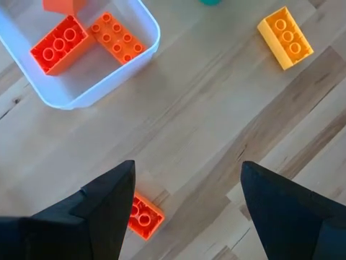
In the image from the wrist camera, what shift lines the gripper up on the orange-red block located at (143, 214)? 0.041 meters left; 0.114 meters down
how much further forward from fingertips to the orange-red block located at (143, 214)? about 0.110 meters
